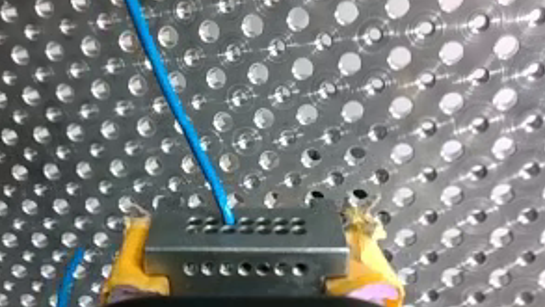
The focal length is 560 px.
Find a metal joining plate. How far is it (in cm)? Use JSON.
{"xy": [270, 255], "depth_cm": 12.1}
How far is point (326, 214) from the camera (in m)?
0.13
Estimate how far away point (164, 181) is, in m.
0.30
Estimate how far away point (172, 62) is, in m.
0.28
